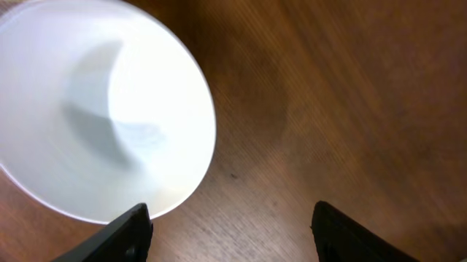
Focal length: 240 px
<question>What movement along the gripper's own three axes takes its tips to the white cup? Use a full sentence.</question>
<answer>The fingertips will meet the white cup after a gripper-frame move of 0.088 m left, 0.007 m up and 0.082 m forward.</answer>
